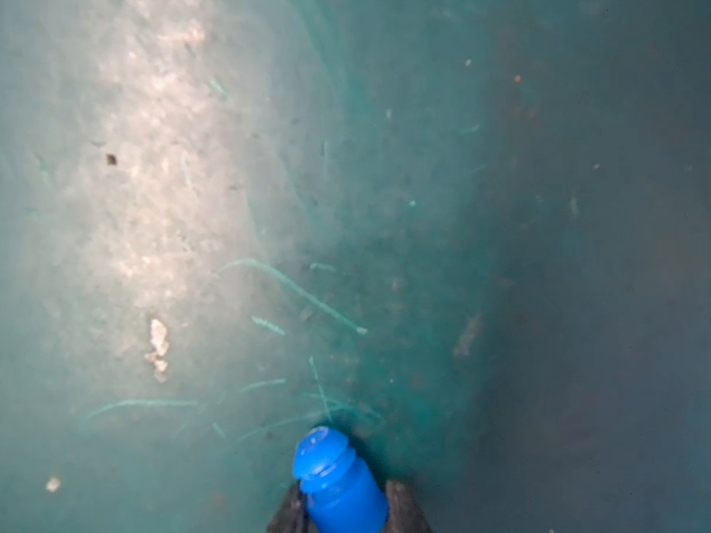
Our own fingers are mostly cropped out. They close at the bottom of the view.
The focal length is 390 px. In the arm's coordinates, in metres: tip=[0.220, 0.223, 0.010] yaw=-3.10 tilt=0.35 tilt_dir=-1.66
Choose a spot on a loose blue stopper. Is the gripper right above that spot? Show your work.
Loose blue stopper: at (341, 505)
Going straight down, the gripper lands at: (340, 511)
Gap right in the picture ≈ 0.000 m
Gap up in the picture ≈ 0.008 m
Picture right, in the arm's axes = (cos(yaw), sin(yaw)) = (cos(-3.10), sin(-3.10)) = (-0.999, -0.042)
Picture up, in the arm's axes = (-sin(yaw), cos(yaw)) = (0.042, -0.999)
Move = gap right × picture right + gap up × picture up = 0.000 × (-0.999, -0.042) + 0.008 × (0.042, -0.999) = (0.000, -0.008) m
New position = tip + move = (0.220, 0.223) + (0.000, -0.008) = (0.220, 0.215) m
Length of the move = √(0.000² + (-0.008)²) = 0.008 m
Lined up (within 0.02 m)? 0.008 < 0.02, so yes
